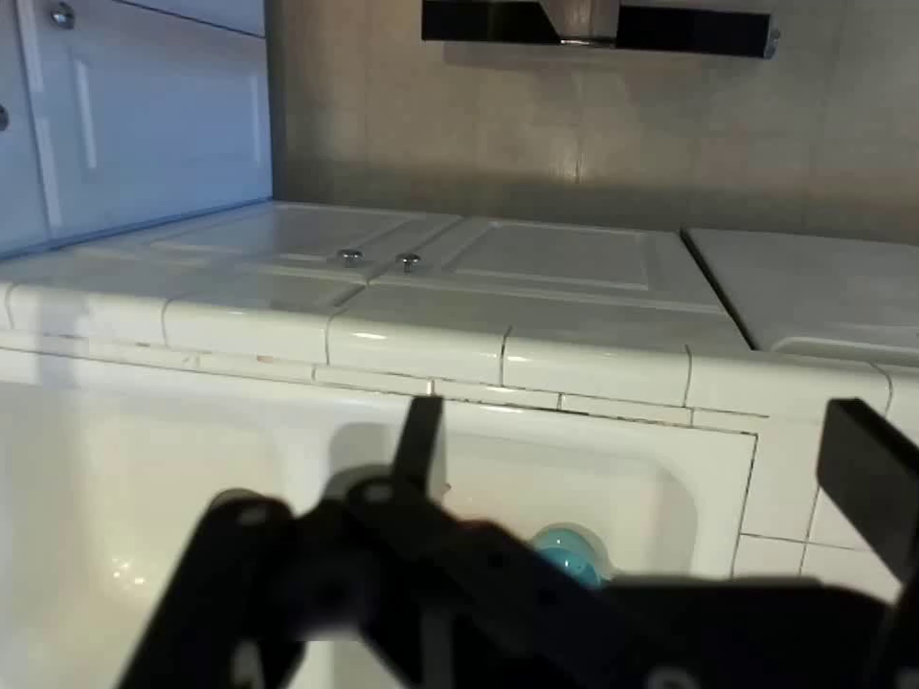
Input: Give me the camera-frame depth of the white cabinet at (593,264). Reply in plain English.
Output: The white cabinet at (593,264) sits about 91.2 centimetres away.
